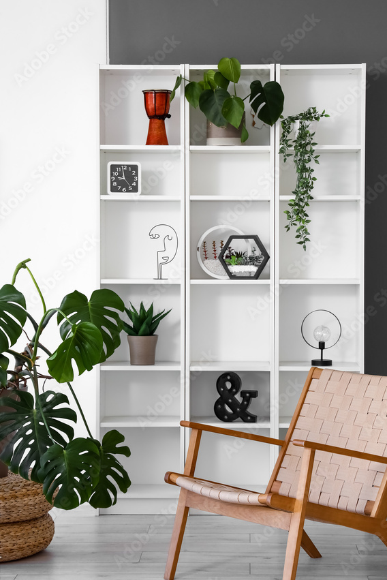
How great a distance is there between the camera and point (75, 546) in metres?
2.83

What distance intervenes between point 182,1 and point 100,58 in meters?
0.54

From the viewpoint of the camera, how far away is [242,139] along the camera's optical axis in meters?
3.23

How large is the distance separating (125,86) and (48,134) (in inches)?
19.8

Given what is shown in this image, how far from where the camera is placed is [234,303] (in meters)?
3.51

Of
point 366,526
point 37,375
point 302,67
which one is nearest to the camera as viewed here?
point 366,526

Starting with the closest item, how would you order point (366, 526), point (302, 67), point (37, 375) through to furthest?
point (366, 526)
point (37, 375)
point (302, 67)

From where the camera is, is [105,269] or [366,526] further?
[105,269]

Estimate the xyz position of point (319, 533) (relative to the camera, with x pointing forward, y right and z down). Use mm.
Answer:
(2991, 602, 1159)

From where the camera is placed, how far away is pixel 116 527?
10.2ft

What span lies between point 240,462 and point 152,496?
537mm

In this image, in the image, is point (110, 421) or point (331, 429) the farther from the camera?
point (110, 421)

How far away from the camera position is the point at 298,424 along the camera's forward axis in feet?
8.77

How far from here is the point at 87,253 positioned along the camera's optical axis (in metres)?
3.55

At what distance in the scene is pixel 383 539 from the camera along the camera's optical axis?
2266 mm

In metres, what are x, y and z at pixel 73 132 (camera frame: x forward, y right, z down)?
(3.55, -0.66, -0.87)

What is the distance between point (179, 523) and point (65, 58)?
2.52 metres

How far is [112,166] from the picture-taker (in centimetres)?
334

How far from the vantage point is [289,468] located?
260 centimetres

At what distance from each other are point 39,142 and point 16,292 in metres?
1.33

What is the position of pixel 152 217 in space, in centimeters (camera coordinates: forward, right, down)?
(352, -22, -40)

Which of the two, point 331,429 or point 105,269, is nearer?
point 331,429

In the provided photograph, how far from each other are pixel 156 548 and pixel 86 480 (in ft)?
2.12
